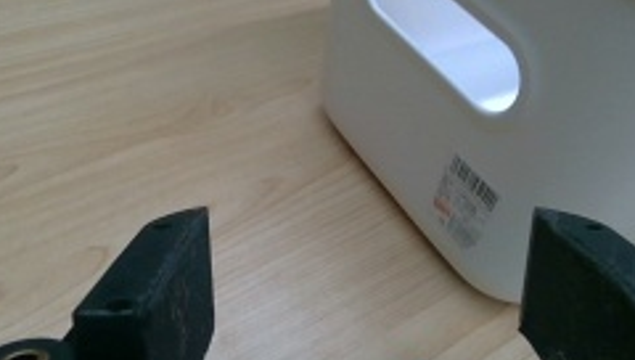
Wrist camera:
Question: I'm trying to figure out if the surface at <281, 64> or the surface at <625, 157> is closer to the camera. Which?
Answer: The surface at <625, 157>

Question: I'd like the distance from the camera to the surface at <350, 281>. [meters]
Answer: 0.249m

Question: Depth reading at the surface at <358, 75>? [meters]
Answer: 0.261m

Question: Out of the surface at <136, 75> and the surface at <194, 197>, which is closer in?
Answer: The surface at <194, 197>

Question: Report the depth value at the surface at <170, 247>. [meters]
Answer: 0.086m

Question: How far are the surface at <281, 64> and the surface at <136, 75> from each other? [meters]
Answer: 0.083m

